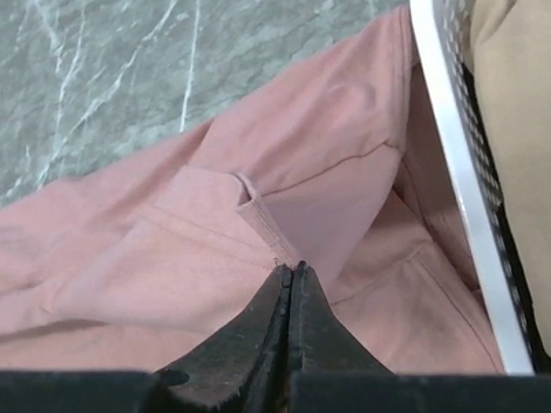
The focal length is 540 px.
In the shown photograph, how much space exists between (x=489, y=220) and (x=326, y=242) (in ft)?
0.29

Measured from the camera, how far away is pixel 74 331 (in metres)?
0.36

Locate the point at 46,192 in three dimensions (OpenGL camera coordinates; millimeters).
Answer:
(-162, 10, -392)

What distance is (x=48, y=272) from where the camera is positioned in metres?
0.37

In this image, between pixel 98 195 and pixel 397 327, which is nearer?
pixel 397 327

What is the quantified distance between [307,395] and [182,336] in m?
0.31

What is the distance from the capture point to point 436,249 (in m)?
0.28

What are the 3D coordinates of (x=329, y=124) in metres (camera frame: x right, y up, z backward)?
(0.029, 0.044, -0.289)

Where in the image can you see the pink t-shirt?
(138, 260)

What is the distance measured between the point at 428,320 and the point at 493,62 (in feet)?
0.44

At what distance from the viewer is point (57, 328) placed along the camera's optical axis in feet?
1.20

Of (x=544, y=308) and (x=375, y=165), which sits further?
(x=375, y=165)

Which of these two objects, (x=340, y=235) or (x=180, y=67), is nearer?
(x=340, y=235)

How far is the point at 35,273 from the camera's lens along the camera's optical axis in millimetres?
371

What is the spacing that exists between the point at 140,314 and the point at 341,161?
0.13 metres

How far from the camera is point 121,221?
35.8 cm

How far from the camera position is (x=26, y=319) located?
368 mm

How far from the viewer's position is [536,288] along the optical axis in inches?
7.79
